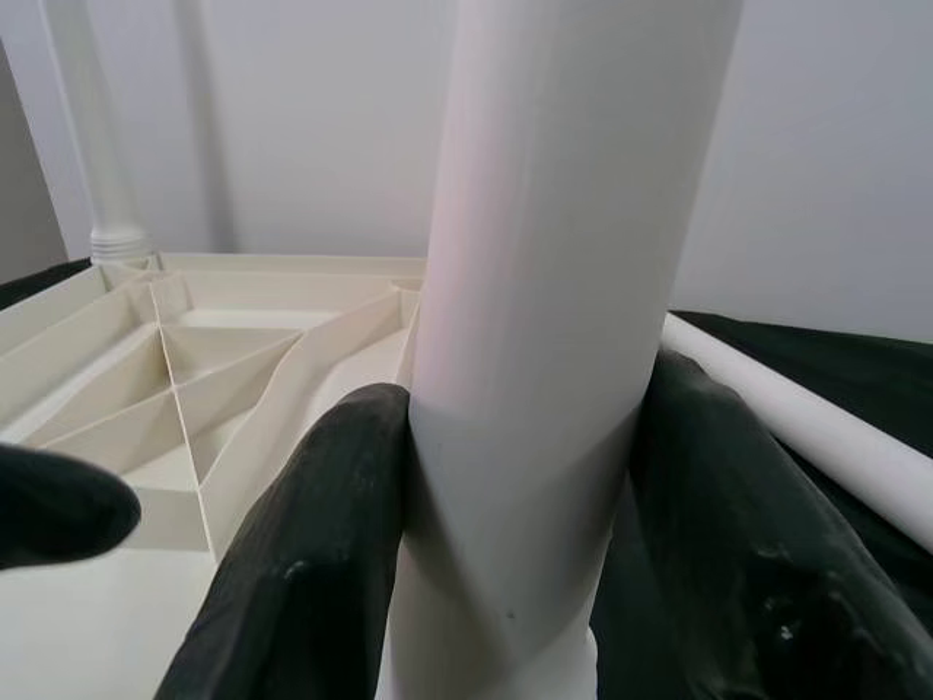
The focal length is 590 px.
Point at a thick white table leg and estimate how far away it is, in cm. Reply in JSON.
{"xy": [580, 110], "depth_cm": 6.2}
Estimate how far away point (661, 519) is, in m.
0.072
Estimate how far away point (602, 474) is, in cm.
7.7
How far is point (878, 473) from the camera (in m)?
0.250
